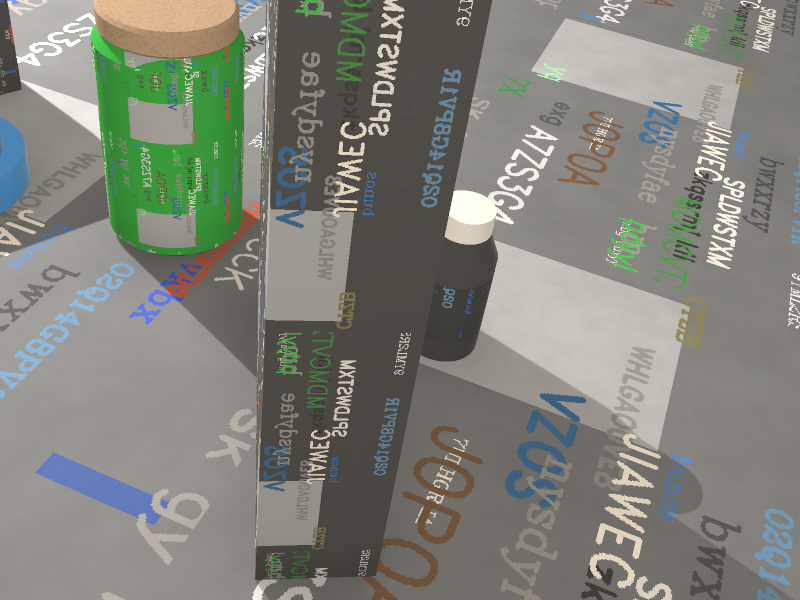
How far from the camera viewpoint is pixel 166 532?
410 mm

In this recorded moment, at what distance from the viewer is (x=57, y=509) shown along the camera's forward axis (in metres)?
0.412

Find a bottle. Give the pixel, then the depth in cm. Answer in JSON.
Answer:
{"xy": [462, 278], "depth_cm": 47.4}

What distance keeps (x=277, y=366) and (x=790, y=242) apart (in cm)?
47.6

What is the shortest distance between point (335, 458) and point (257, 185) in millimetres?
316

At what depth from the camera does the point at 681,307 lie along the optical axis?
580 millimetres

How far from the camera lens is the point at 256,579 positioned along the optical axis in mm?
397

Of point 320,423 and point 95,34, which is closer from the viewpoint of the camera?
point 320,423

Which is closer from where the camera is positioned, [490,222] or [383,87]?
[383,87]

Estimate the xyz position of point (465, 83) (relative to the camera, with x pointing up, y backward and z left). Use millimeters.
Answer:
(59, -244, -18)

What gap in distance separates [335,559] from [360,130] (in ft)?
0.706

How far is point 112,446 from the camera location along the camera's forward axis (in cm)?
44.2

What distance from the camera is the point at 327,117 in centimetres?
24.7

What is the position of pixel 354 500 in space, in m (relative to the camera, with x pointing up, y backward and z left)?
(-0.081, -0.366, 0.018)

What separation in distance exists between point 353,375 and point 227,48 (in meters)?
0.246

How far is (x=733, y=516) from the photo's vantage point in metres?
0.459

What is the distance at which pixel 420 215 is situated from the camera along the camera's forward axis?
10.73 inches

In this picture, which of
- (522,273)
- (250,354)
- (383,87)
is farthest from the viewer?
(522,273)
